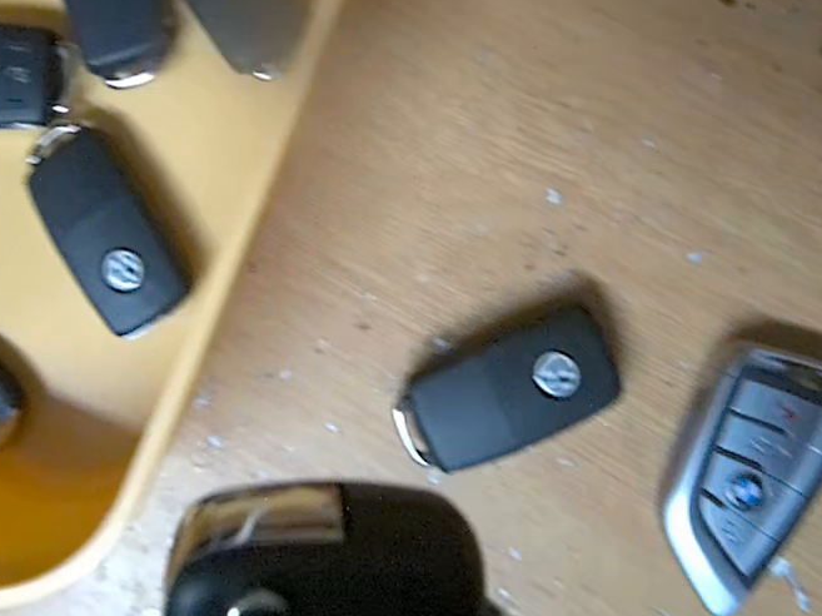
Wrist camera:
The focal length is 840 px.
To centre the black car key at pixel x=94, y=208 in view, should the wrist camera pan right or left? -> Left.
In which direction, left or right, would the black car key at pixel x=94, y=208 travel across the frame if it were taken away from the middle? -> Left.
